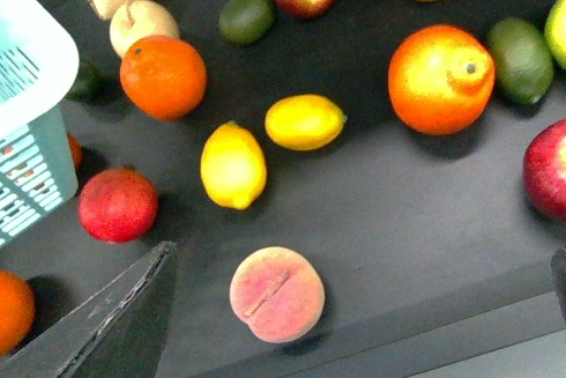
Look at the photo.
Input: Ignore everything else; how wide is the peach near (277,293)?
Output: About 8.1 cm
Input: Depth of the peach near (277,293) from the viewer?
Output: About 37.1 cm
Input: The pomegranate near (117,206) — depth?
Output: About 45.4 cm
